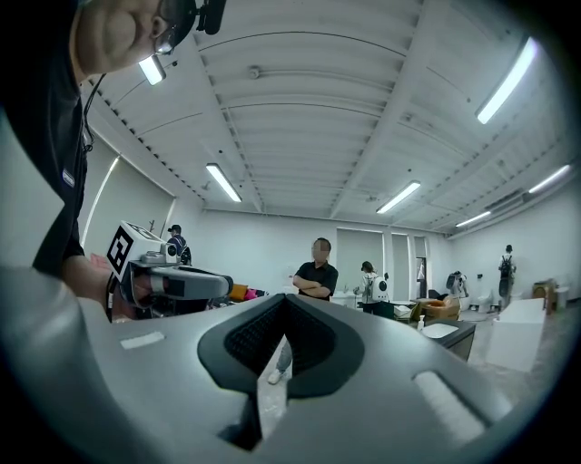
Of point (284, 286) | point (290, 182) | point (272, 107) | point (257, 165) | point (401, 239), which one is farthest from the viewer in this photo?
point (401, 239)

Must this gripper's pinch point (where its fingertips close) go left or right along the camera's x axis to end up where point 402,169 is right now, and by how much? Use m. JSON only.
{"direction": "right", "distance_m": 1.860}

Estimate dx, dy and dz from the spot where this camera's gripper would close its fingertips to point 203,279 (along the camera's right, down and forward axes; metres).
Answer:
(-0.085, 0.003, 0.023)

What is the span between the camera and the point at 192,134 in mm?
1551

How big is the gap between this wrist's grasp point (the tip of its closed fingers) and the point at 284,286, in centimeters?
326.6

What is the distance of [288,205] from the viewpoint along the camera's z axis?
3.586m

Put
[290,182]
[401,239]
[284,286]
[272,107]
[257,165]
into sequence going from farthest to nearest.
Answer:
[401,239], [284,286], [290,182], [257,165], [272,107]

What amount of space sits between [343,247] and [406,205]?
195.4 centimetres

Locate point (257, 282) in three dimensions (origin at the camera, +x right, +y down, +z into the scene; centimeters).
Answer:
(-79.4, 137.8, 330.2)

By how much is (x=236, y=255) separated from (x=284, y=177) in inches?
92.99

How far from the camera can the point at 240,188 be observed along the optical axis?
9.907ft

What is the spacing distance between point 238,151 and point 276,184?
1.023 metres

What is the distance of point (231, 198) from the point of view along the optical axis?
3.561 meters

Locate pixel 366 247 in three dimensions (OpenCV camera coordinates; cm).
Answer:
(220.9, 56.6, 359.4)

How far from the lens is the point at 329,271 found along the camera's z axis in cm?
134.1

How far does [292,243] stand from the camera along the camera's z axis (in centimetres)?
357.8

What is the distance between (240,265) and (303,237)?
1.824 meters

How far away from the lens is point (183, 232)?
324.8 centimetres

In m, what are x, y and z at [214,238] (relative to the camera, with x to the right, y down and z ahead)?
(-2.098, 0.306, 3.621)

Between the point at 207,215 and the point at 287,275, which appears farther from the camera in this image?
the point at 207,215

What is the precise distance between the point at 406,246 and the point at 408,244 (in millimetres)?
129

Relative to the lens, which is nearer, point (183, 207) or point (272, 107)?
point (272, 107)

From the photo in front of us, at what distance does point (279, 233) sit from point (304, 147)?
233.5 centimetres

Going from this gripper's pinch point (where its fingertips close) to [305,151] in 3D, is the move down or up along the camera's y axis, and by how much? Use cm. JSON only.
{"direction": "up", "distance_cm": 116.2}

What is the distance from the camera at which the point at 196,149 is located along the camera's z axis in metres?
1.844

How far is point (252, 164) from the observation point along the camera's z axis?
2.199 meters

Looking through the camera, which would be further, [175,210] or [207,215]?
[207,215]
